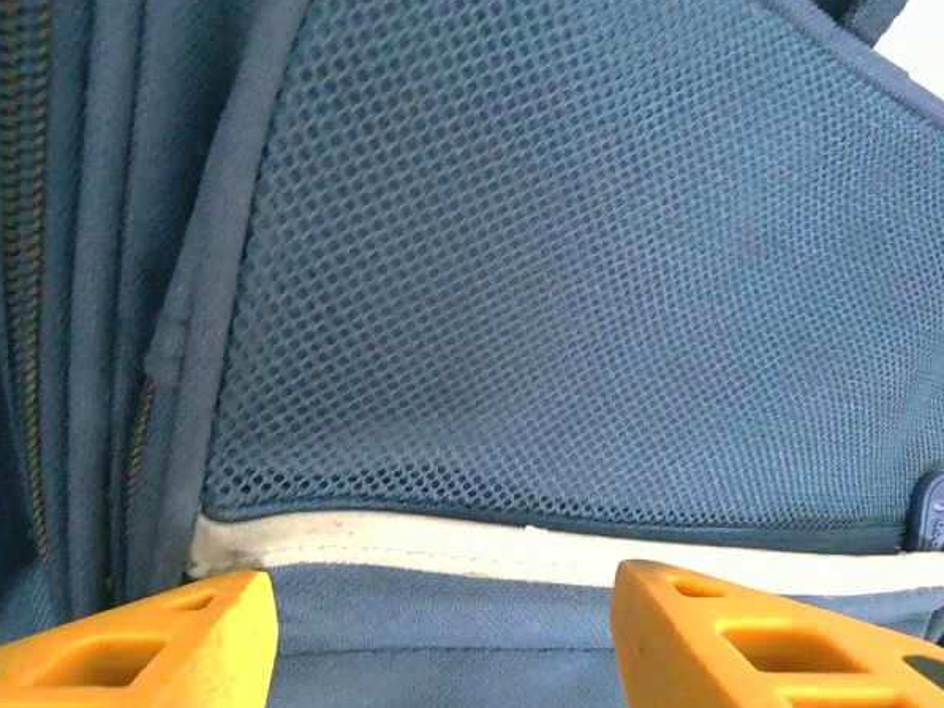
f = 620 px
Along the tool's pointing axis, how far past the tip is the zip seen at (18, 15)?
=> 14 mm
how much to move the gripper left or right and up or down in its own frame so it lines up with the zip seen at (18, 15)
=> Left 51 mm, then up 78 mm
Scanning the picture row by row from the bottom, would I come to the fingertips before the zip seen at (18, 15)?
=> Yes
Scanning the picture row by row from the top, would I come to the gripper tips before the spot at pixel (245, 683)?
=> Yes
